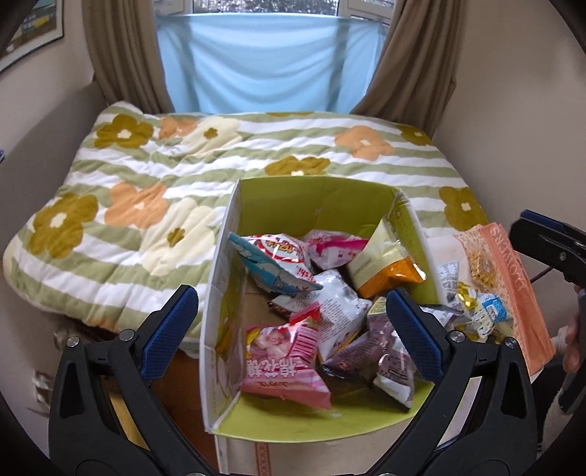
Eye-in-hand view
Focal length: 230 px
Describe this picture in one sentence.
A robot's black gripper is held above an open box of colourful packets, with a flower-patterned bed and a curtained window behind it.
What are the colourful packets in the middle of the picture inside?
They are inside an open box with a green inner surface.
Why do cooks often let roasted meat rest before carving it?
Resting helps the meat keep more of its juices when it is cut.
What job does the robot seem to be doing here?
Picking or sorting packets
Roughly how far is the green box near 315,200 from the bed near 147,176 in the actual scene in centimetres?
Close to 74.7 centimetres.
